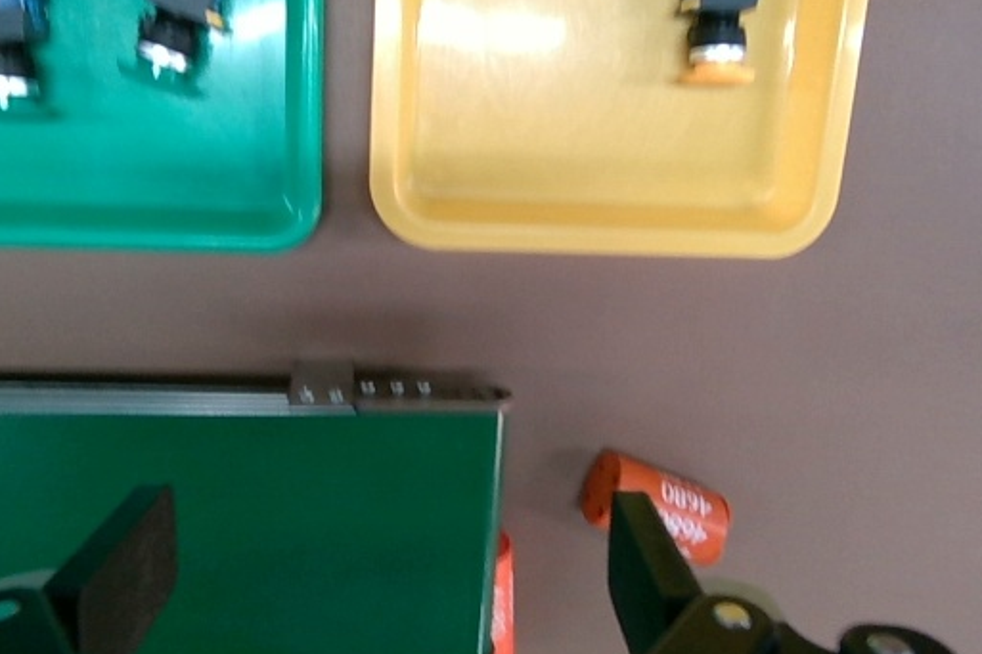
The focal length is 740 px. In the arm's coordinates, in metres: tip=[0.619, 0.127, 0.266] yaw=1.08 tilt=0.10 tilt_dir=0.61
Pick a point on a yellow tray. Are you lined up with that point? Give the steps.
Yellow tray: at (598, 226)
Spot straight below the gripper: (383, 267)
Gap right in the image: about 0.120 m
Gap up in the image: about 0.024 m
Image right, in the arm's axes = (cos(yaw), sin(yaw)) = (cos(1.08), sin(1.08)) = (0.471, 0.882)
Image up, in the arm's axes = (-sin(yaw), cos(yaw)) = (-0.882, 0.471)
Move = gap right * image right + gap up * image up = 0.120 * (0.471, 0.882) + 0.024 * (-0.882, 0.471) = (0.035, 0.117) m
New position = tip + move = (0.619, 0.127) + (0.035, 0.117) = (0.654, 0.244) m
Distance to move = sqrt(0.035^2 + 0.117^2) = 0.122 m
Lined up (within 0.02 m)? 0.122 >= 0.02, so no
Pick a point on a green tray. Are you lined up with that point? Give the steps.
Green tray: at (81, 207)
Spot straight below the gripper: (383, 267)
Gap right in the image: about -0.163 m
Gap up in the image: about 0.040 m
Image right, in the arm's axes = (cos(yaw), sin(yaw)) = (cos(1.08), sin(1.08)) = (0.471, 0.882)
Image up, in the arm's axes = (-sin(yaw), cos(yaw)) = (-0.882, 0.471)
Move = gap right * image right + gap up * image up = -0.163 * (0.471, 0.882) + 0.040 * (-0.882, 0.471) = (-0.112, -0.125) m
New position = tip + move = (0.619, 0.127) + (-0.112, -0.125) = (0.507, 0.002) m
Distance to move = sqrt((-0.112)^2 + (-0.125)^2) = 0.168 m
Lined up (within 0.02 m)? 0.168 >= 0.02, so no
